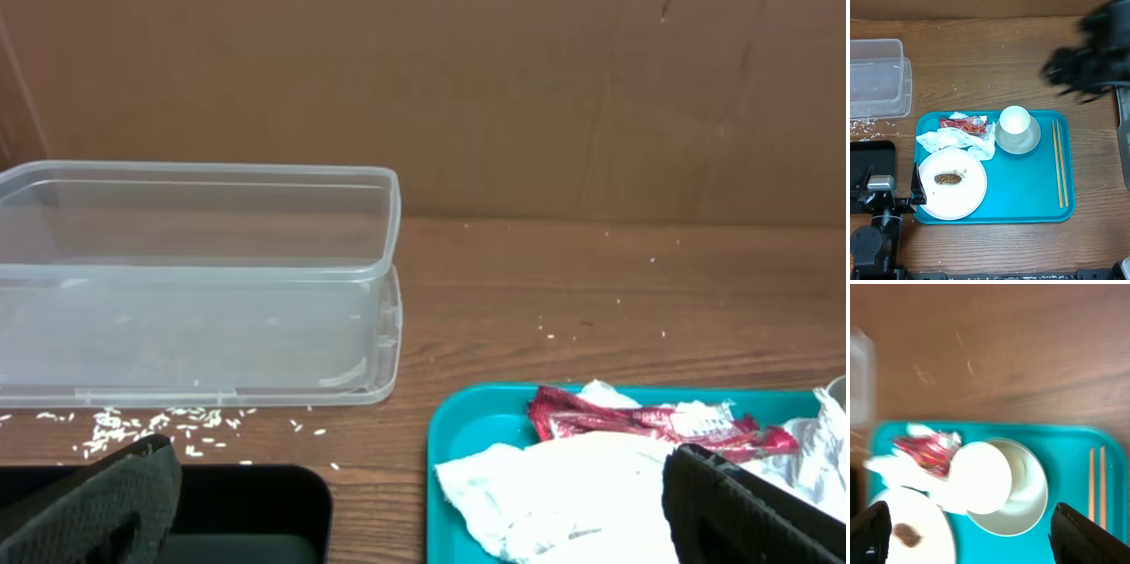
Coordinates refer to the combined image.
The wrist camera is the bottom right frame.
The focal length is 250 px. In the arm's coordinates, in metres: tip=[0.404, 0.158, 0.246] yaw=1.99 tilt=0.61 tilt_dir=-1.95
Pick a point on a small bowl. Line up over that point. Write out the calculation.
Small bowl: at (1029, 493)
Where the gripper would land: (1057, 450)
Offset right in the image ≈ -0.033 m
Offset up in the image ≈ -0.057 m
Image right, in the arm's axes = (cos(yaw), sin(yaw)) = (cos(1.99), sin(1.99)) = (-0.407, 0.913)
Image up, in the arm's axes = (-sin(yaw), cos(yaw)) = (-0.913, -0.407)
Move = offset right · image right + offset up · image up = -0.033 · (-0.407, 0.913) + (-0.057) · (-0.913, -0.407) = (0.065, -0.007) m
New position = tip + move = (0.404, 0.158) + (0.065, -0.007) = (0.469, 0.151) m
Distance to move = √(0.065² + (-0.007)²) = 0.065 m
Already lined up (within 0.02 m)? 0.065 ≥ 0.02, so no
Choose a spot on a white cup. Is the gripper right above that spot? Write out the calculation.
White cup: at (980, 478)
Where the gripper would land: (1057, 450)
Offset right in the image ≈ -0.067 m
Offset up in the image ≈ -0.025 m
Image right, in the arm's axes = (cos(yaw), sin(yaw)) = (cos(1.99), sin(1.99)) = (-0.407, 0.913)
Image up, in the arm's axes = (-sin(yaw), cos(yaw)) = (-0.913, -0.407)
Move = offset right · image right + offset up · image up = -0.067 · (-0.407, 0.913) + (-0.025) · (-0.913, -0.407) = (0.050, -0.051) m
New position = tip + move = (0.404, 0.158) + (0.050, -0.051) = (0.454, 0.107) m
Distance to move = √(0.050² + (-0.051)²) = 0.071 m
Lined up (within 0.02 m)? 0.071 ≥ 0.02, so no
